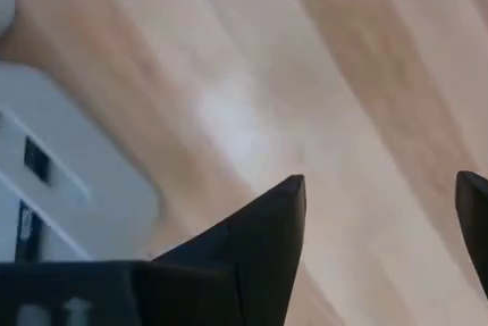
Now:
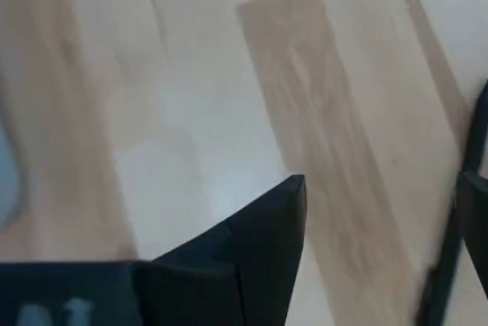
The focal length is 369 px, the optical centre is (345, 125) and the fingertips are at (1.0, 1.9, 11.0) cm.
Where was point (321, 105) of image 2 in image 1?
[393, 69]
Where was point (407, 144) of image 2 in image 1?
[470, 83]
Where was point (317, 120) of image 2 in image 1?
[392, 82]
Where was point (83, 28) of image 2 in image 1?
[152, 42]
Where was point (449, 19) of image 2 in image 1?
out of view
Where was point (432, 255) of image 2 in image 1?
out of view
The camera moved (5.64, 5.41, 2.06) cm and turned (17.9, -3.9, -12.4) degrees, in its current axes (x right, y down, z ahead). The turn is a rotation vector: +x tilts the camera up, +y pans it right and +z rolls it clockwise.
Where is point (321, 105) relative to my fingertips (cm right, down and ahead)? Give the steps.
In image 1: (393, 69)
Lens distortion: small
Without the rotation = (393, 69) rotated by (-17.9, 3.9, 12.4) degrees = (418, 199)
Parallax in x = 418 - 321 = 97 px
Pixels from centre = 418 - 345 = 73 px
Depth = (focal length * move right - pixels from centre * move ahead) / parallax = (369 * 5.64 - 73 * 2.06) / 97 = (2081.16 - 150.38) / 97 = 1930.78 / 97 = 19.9 cm
Right of the camera = (x - centre x) * depth / focal length = (321 - 345) * 19.9 / 369 = -1.3 cm
Down from the camera = (y - centre y) * depth / focal length = (105 - 125) * 19.9 / 369 = -1.1 cm
From the fingertips = (right, down, depth) - fingertips = (-1.3, -1.1, 19.9) - (1.0, 1.9, 11.0) = (-2.3, -3.0, 8.9) cm
If I closed now, would that point be between the fingertips? no
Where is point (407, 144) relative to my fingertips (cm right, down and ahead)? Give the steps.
In image 1: (470, 83)
Lens distortion: small
Without the rotation = (470, 83) rotated by (-17.9, 3.9, 12.4) degrees = (496, 232)
Parallax in x = 496 - 407 = 89 px
Pixels from centre = 496 - 345 = 151 px
Depth = (focal length * move right - pixels from centre * move ahead) / parallax = (369 * 5.64 - 151 * 2.06) / 89 = (2081.16 - 311.06) / 89 = 1770.1 / 89 = 19.9 cm
Right of the camera = (x - centre x) * depth / focal length = (407 - 345) * 19.9 / 369 = 3.3 cm
Down from the camera = (y - centre y) * depth / focal length = (144 - 125) * 19.9 / 369 = 1.0 cm
From the fingertips = (right, down, depth) - fingertips = (3.3, 1.0, 19.9) - (1.0, 1.9, 11.0) = (2.3, -0.9, 8.9) cm
If I closed now, would that point be between the fingertips? no
